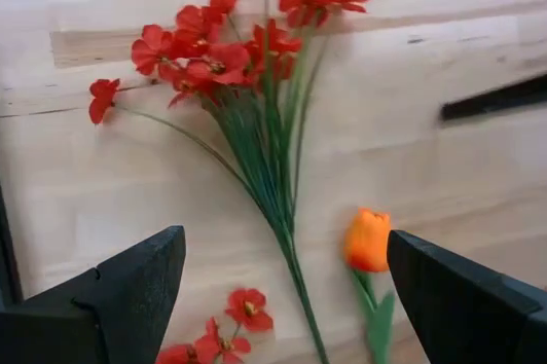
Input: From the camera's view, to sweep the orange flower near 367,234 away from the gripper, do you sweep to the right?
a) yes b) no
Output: a
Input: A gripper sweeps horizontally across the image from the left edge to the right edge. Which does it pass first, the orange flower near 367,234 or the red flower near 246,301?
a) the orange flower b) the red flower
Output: b
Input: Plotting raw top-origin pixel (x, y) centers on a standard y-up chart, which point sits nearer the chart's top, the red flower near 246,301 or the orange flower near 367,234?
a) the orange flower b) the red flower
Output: b
